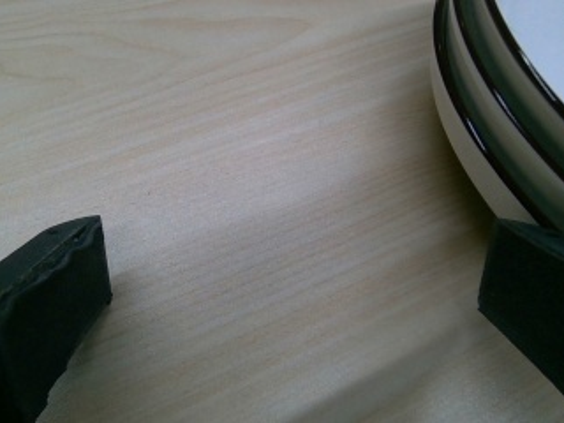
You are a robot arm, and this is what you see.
1. how far past the point at (25, 302) is the point at (46, 222), depth-wise
4.3 centimeters.
2. how far past the point at (372, 298) is the point at (252, 97), depth-wise
2.9 centimeters.
3. Estimate depth: the point at (423, 289).
11.1 centimeters.
4. Depth of the point at (191, 341) from the viewer?
9.3 centimeters.
5. What's the camera depth reading for the point at (67, 152)?
11.3 centimeters.
6. Between the point at (191, 341) and the point at (67, 152), how far is it?
6.9 centimeters.
